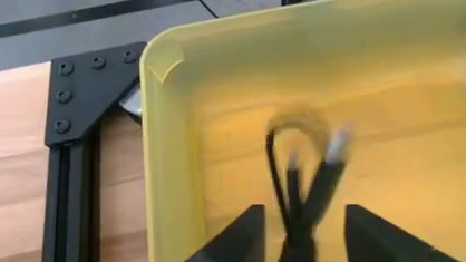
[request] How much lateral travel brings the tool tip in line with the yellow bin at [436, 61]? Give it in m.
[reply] right: 0.087
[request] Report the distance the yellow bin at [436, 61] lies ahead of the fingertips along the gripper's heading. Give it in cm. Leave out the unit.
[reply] 12.9
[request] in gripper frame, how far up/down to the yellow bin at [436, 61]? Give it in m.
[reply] up: 0.037
